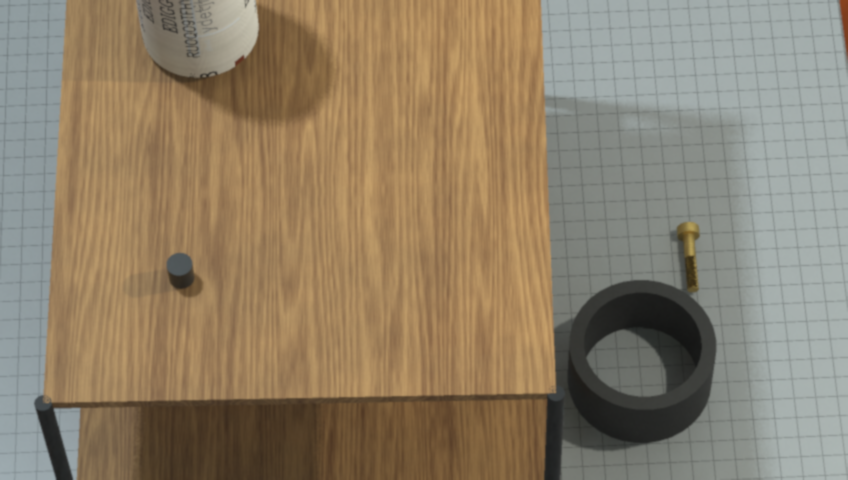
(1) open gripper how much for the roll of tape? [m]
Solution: 0.09 m
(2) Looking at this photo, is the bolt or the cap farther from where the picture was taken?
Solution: the bolt
